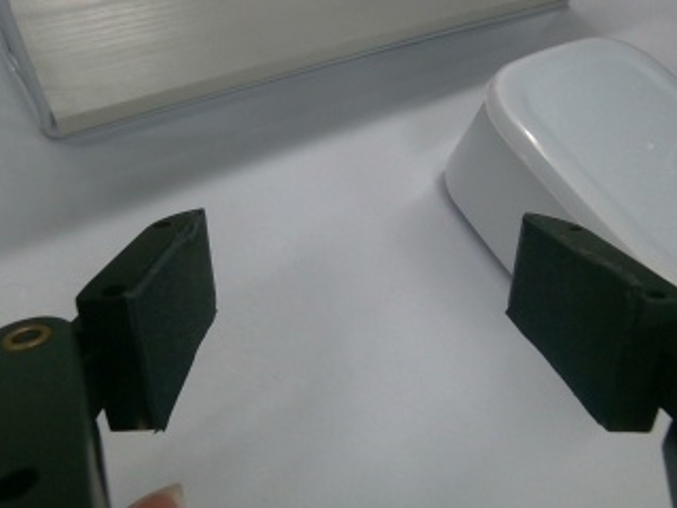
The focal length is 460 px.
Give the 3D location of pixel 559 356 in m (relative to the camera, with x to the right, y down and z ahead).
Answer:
(0.043, 0.020, 0.090)

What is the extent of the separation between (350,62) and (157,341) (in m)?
0.235

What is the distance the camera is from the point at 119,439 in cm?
14.9

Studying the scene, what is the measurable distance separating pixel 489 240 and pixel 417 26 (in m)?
0.150

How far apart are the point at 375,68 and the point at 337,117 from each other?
51mm

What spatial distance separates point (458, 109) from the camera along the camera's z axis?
27.6 cm

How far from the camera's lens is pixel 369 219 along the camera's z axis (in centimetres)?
21.9

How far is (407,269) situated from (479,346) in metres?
0.046

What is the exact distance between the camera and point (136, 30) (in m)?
0.221

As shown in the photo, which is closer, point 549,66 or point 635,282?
point 635,282

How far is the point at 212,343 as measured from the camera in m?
0.172

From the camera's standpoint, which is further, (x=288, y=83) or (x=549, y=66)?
(x=288, y=83)

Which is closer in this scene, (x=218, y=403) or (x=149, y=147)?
(x=218, y=403)

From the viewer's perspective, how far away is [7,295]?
0.161 metres

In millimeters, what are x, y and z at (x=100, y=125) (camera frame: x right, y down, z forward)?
(-105, -56, 200)

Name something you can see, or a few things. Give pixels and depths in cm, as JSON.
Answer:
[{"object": "pale slab", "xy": [233, 53], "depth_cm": 23.0}, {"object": "container", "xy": [625, 159], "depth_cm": 18.5}]

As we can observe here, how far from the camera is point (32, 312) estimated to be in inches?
6.32

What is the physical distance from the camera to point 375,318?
194 millimetres
